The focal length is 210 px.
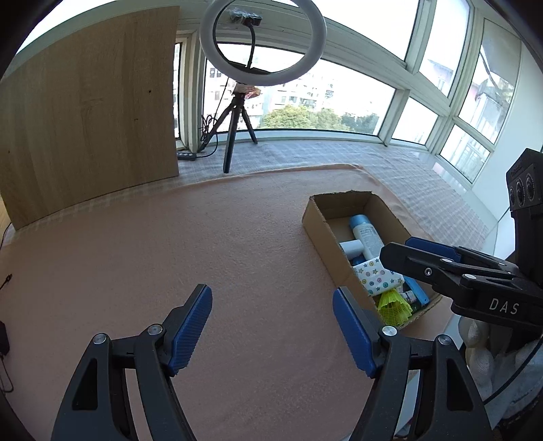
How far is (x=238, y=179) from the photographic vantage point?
0.459m

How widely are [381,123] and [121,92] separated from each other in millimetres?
1067

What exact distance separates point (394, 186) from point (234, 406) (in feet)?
2.319

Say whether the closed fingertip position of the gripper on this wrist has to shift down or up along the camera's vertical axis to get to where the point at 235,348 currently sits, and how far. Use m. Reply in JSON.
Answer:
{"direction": "down", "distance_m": 0.114}

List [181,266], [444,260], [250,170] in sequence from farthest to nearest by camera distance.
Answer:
[250,170], [181,266], [444,260]

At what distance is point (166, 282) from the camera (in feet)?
0.890

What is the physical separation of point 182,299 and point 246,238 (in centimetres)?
14.6

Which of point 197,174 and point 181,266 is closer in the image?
point 181,266

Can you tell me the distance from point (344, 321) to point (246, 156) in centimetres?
52.1

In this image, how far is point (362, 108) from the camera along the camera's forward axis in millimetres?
737

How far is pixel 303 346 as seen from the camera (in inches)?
9.66

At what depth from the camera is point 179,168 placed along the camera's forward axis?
464 mm

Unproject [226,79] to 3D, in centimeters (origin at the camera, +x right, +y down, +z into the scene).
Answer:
(-12.3, -41.0, 44.5)

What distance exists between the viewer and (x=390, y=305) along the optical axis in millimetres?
258

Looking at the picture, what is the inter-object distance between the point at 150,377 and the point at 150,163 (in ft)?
1.501

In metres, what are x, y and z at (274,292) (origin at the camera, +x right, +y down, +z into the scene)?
(0.003, 0.089, 0.295)

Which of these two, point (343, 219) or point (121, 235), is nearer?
point (121, 235)

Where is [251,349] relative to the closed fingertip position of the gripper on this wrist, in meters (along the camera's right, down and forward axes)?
(-0.026, 0.115, 0.103)

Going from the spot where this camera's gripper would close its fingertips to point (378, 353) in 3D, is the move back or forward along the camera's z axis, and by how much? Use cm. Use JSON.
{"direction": "back", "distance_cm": 6.8}

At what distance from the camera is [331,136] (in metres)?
0.739

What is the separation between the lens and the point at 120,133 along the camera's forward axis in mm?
312

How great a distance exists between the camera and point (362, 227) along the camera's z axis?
0.362 meters

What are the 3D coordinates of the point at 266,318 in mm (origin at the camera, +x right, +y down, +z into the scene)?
(-8, 119, 265)

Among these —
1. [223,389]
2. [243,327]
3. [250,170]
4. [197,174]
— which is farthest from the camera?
[250,170]

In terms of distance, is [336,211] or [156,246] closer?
[156,246]

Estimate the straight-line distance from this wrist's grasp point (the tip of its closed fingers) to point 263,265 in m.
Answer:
0.192

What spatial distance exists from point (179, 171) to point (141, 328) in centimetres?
36.8
